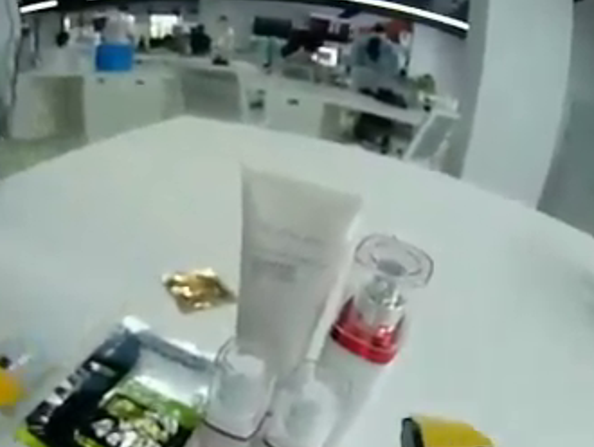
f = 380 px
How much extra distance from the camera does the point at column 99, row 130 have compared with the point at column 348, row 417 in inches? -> 97.8
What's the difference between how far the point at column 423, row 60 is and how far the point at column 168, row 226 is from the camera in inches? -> 145.6
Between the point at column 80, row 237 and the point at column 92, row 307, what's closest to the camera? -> point at column 92, row 307
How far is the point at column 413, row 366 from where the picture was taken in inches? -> 13.9
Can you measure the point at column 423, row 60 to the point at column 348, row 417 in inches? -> 188.8
